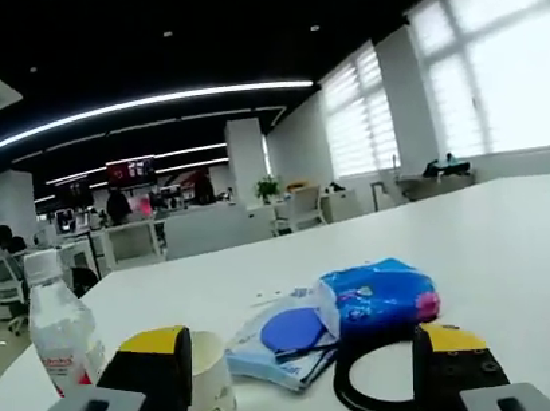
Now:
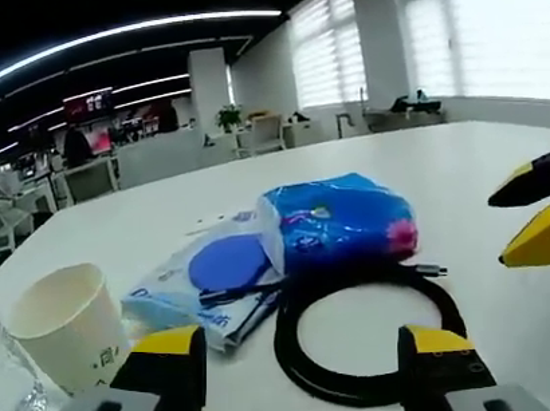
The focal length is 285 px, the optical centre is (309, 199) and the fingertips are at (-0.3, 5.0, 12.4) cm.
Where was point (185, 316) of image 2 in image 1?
[265, 368]
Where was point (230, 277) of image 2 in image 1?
[295, 340]
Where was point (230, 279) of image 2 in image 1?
[295, 341]
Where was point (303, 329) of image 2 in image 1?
[354, 373]
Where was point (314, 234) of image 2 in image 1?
[361, 308]
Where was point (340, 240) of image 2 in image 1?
[380, 311]
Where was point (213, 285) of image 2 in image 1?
[284, 346]
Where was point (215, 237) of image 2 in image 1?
[279, 310]
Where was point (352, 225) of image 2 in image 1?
[389, 299]
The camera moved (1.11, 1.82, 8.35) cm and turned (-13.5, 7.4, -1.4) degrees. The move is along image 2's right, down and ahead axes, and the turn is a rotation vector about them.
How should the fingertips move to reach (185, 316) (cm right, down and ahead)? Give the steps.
Match in image 1: (265, 368)
Lens distortion: too large to triangulate
Depth ~ 17.5 cm
Right of the camera ~ -8.8 cm
Down from the camera ~ 8.3 cm
From the fingertips = (right, down, depth) - fingertips = (-8.8, 8.3, 17.5) - (-0.3, 5.0, 12.4) = (-8.5, 3.3, 5.1) cm
Would closing now pinch that exact spot? no
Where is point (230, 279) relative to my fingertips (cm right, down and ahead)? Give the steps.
Match in image 1: (295, 341)
Lens distortion: too large to triangulate
Depth ~ 23.3 cm
Right of the camera ~ -6.9 cm
Down from the camera ~ 6.9 cm
From the fingertips = (right, down, depth) - fingertips = (-6.9, 6.9, 23.3) - (-0.3, 5.0, 12.4) = (-6.6, 1.9, 10.9) cm
Would closing now pinch that exact spot? no
